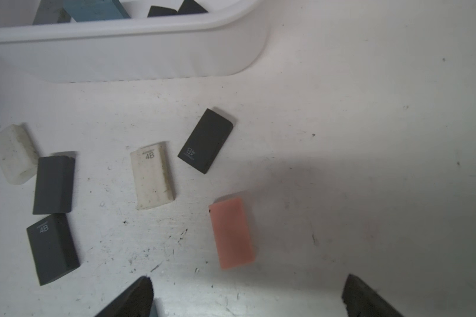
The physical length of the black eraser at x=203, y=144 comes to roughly 0.044 meters.
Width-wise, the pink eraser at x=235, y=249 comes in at 0.025 meters.
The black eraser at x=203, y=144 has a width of 0.026 meters.
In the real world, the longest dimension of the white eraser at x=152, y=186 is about 0.046 meters.
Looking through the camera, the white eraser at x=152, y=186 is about 0.155 meters away.
